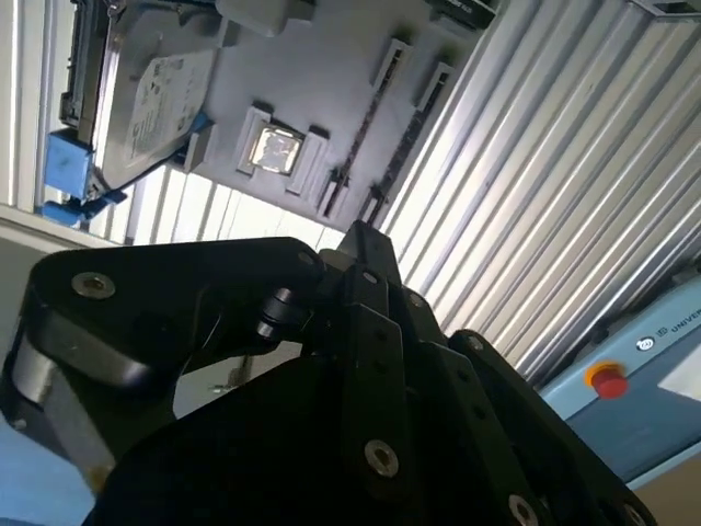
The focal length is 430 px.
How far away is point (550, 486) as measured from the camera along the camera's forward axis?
0.084 meters

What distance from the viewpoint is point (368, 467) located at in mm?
61

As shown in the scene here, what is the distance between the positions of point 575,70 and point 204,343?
1.149 feet

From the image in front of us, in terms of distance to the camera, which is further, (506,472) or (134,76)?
(134,76)

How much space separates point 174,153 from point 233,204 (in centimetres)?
8.0

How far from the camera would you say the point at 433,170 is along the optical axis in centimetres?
36.5

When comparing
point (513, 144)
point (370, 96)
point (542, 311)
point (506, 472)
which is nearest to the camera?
point (506, 472)

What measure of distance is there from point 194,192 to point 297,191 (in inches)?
3.66

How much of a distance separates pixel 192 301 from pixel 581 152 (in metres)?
0.368

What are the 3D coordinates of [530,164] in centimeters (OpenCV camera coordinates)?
(15.2, -8.2, 36.3)

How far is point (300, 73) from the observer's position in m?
0.321

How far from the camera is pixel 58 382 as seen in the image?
67mm

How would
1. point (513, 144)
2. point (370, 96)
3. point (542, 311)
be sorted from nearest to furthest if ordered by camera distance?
point (370, 96) < point (513, 144) < point (542, 311)

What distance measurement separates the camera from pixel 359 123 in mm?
338

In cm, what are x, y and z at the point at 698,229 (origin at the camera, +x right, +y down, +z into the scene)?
(31.8, -3.0, 39.1)

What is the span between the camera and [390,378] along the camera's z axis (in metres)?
0.081

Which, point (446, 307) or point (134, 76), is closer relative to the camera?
point (134, 76)

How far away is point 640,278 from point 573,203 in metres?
0.116

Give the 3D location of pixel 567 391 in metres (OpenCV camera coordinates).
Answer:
(0.222, 0.132, 0.438)

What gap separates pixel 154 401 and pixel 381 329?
4.7 centimetres

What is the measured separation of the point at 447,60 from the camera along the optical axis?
317 millimetres

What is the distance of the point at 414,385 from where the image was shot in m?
0.096

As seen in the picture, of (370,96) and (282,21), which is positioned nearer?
(282,21)
